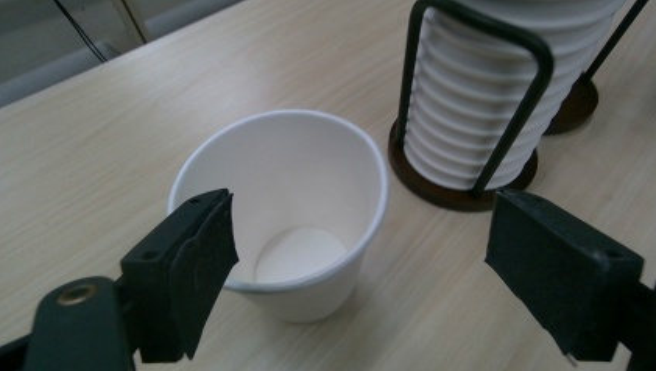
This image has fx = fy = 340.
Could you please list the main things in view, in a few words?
White cup, stacked white cups, wire holders, table, gripper jaws

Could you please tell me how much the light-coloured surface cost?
I'm sorry, but I can't tell its price from the photo.

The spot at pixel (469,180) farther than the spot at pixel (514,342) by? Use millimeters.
35 millimeters behind.

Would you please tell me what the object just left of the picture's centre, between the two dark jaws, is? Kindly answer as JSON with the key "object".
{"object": "white cup"}

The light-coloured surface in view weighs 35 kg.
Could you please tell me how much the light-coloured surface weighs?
The light-coloured surface weighs 35 kg.

